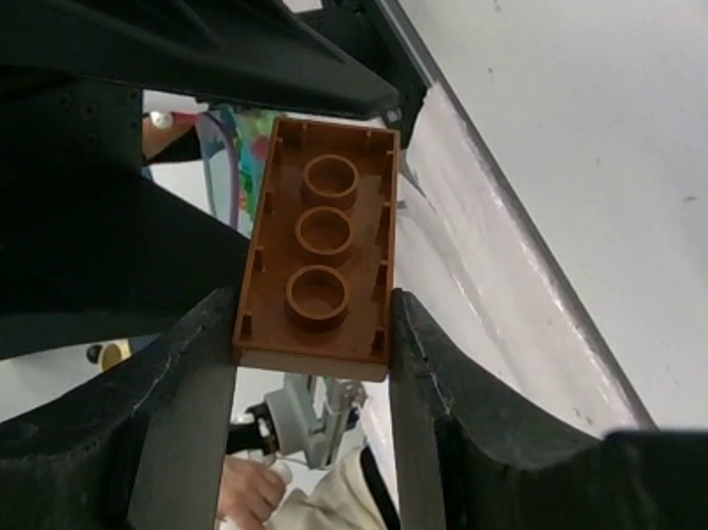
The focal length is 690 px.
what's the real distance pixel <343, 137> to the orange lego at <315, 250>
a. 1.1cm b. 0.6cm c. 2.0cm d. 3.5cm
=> d
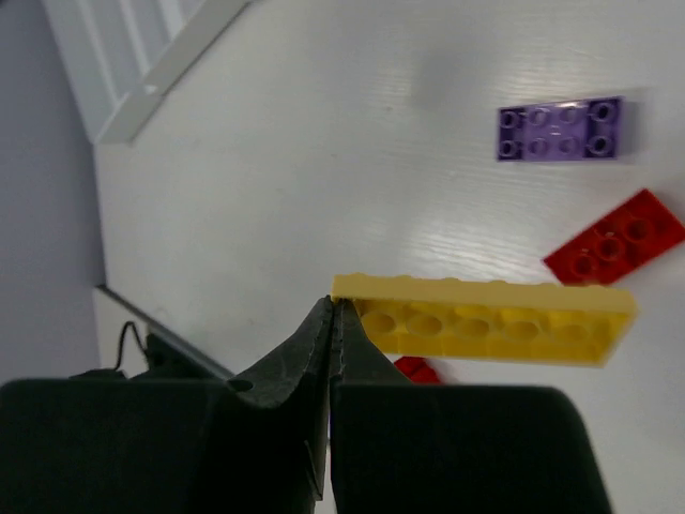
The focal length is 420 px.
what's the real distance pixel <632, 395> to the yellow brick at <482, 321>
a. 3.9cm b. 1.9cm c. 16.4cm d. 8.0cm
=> c
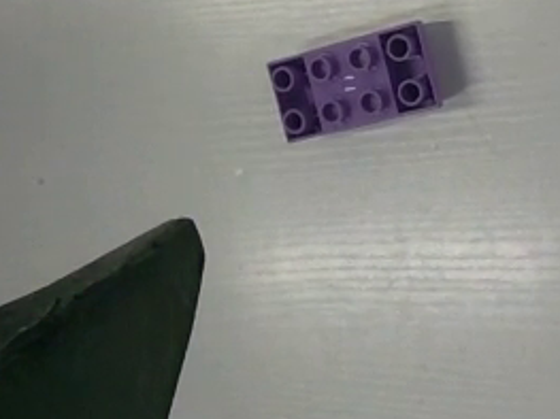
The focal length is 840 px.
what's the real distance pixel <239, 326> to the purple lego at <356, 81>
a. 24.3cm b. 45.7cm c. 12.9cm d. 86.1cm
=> c
